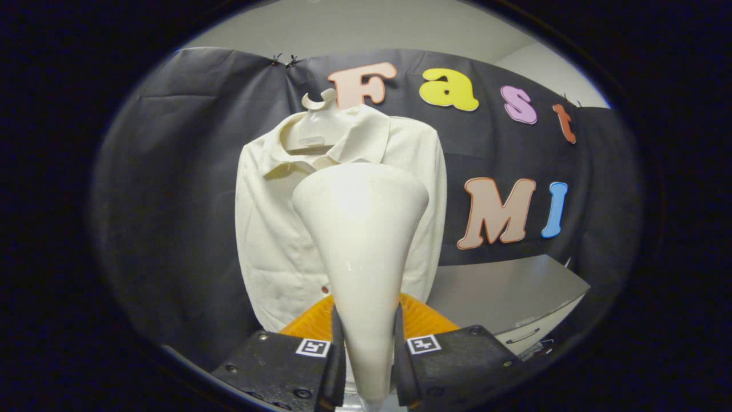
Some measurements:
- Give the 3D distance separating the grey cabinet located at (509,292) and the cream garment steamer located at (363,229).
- 474 millimetres
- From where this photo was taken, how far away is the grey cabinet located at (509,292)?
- 318 millimetres
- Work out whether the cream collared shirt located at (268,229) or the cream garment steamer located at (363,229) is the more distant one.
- The cream collared shirt
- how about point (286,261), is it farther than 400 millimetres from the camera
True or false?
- False
